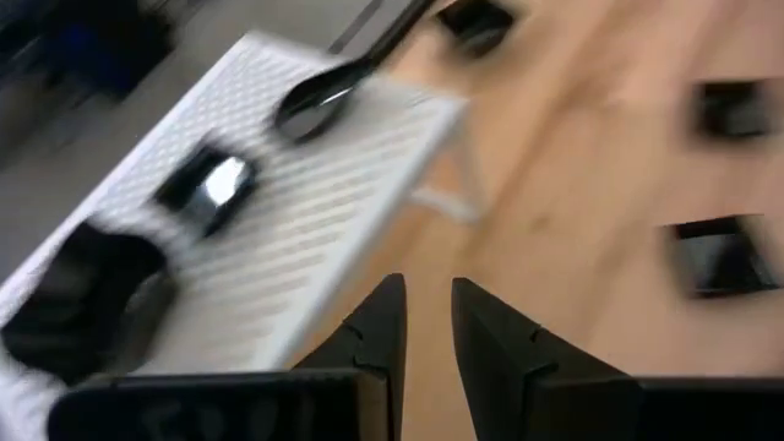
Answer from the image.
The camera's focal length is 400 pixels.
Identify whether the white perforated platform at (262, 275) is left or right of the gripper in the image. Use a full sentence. Relative to the gripper, the white perforated platform at (262, 275) is on the left.
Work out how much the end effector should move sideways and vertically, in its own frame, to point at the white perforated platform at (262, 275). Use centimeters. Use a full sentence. It's 8.8 cm to the left and 5.2 cm down in the gripper's frame.
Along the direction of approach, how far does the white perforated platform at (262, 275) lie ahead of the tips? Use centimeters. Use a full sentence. The approach depth from the fingertips to the white perforated platform at (262, 275) is about 11.1 cm.
